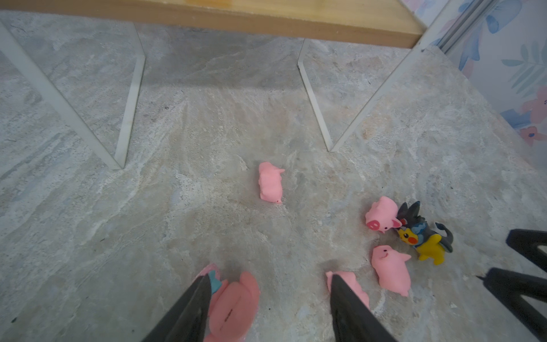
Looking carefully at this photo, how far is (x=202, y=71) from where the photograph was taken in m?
0.323

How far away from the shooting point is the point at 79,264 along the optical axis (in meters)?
0.177

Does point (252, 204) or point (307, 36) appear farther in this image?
point (252, 204)

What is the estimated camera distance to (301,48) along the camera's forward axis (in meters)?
0.371

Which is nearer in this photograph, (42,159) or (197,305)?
(197,305)

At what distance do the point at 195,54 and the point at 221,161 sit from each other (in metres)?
0.213

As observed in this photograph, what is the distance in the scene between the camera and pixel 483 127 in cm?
39.8

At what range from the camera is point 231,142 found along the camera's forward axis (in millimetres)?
269

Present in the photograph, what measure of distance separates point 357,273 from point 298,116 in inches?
8.80

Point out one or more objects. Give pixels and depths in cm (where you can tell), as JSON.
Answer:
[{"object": "black-and-yellow creature", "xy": [423, 236], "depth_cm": 21.6}, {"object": "half-hidden pig", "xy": [354, 284]}]

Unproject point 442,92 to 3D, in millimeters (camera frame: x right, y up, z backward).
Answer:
(392, 174, -434)

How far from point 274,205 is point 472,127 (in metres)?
0.456

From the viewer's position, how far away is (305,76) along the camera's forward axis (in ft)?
1.201

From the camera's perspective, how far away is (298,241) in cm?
22.3

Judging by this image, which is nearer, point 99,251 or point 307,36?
point 307,36

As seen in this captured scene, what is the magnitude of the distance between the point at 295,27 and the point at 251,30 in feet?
0.100

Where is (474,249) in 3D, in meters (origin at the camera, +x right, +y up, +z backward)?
(0.281, -0.097, -0.261)

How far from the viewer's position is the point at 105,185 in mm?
213
